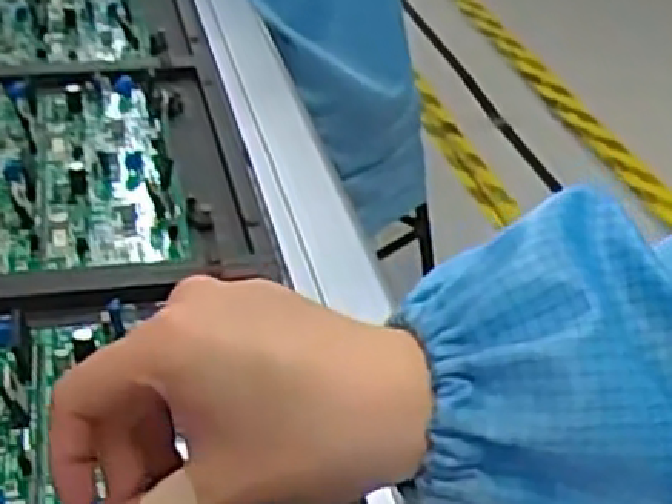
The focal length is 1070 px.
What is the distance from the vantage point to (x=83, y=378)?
342mm

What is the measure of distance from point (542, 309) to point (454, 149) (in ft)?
6.735

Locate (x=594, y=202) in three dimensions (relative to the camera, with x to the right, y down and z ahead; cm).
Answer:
(8.9, -1.7, 37.2)

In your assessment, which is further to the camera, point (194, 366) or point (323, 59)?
point (323, 59)

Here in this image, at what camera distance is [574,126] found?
2596 millimetres

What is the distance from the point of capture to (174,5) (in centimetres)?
85.3

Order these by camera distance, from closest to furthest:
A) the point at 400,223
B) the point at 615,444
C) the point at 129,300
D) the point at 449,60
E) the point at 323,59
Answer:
the point at 615,444, the point at 129,300, the point at 323,59, the point at 400,223, the point at 449,60

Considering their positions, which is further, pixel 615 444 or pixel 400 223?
pixel 400 223

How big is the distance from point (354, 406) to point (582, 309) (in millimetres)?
77

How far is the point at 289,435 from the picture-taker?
13.17 inches

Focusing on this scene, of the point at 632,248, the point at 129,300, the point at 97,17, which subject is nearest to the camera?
the point at 632,248

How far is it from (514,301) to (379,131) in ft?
3.893

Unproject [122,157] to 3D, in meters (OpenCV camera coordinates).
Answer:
(-0.124, -0.055, 0.621)

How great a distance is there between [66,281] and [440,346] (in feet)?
0.776

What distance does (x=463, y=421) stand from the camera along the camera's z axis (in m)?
0.332

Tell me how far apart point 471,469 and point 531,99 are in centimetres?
251.3

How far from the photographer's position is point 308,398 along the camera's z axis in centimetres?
33.1

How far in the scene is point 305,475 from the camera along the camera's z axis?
33.9cm

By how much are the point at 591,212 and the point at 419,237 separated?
1390 mm

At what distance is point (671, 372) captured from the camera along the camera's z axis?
0.359 m

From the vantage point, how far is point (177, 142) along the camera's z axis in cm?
64.2

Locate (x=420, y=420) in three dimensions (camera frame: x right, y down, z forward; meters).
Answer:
(0.027, 0.053, 0.337)

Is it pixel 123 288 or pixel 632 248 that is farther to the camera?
pixel 123 288
